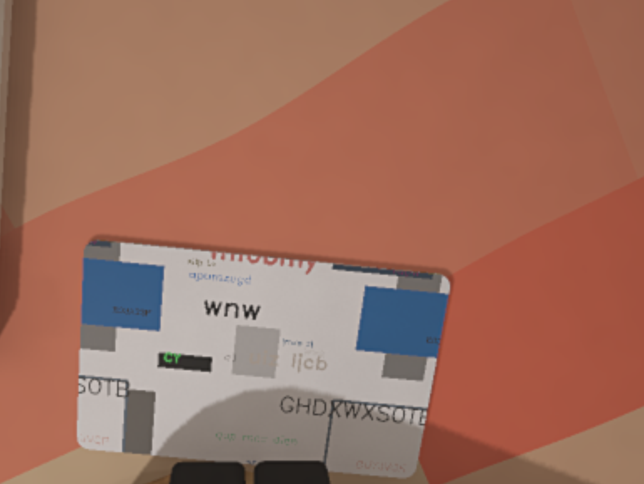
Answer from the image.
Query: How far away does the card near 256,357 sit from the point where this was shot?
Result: 18.1cm
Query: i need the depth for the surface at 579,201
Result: 18.0cm
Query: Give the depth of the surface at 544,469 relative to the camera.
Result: 19.5cm
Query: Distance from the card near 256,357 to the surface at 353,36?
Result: 7.6cm
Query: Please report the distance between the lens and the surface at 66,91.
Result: 16.4cm
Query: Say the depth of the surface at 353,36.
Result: 16.7cm
